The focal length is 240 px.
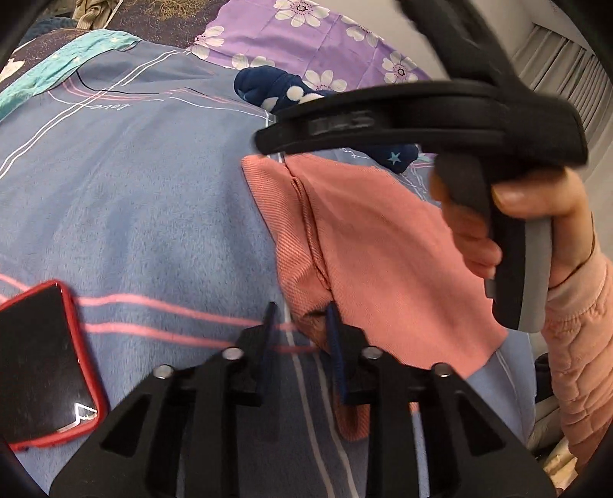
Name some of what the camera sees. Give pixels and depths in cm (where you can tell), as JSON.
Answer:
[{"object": "blue striped blanket", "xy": [153, 191], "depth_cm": 12.9}, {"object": "red-cased phone", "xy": [41, 363]}, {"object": "salmon-pink garment", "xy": [383, 249], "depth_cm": 19.0}, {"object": "purple floral pillow", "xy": [306, 34]}]

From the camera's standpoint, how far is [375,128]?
6.6 centimetres

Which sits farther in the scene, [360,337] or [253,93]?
[253,93]

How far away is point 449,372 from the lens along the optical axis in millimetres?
63

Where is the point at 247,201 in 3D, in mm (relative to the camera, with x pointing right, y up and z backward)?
(-40, 34, -160)

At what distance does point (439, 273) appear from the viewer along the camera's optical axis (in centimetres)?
21.3

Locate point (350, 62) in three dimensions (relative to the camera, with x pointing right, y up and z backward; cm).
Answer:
(21.1, 84.6, -80.9)

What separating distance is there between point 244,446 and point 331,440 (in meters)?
0.045

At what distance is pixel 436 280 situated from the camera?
203 mm

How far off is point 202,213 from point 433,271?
8.25 inches

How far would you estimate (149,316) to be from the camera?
0.271ft

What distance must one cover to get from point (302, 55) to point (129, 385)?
1.098m

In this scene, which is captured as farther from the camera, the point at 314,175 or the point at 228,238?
the point at 314,175

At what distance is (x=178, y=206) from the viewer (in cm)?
13.0

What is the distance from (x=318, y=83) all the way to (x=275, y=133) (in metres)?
0.990

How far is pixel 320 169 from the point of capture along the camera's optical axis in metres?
0.229

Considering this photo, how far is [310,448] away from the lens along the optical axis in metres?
0.082

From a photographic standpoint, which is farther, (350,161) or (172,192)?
(350,161)
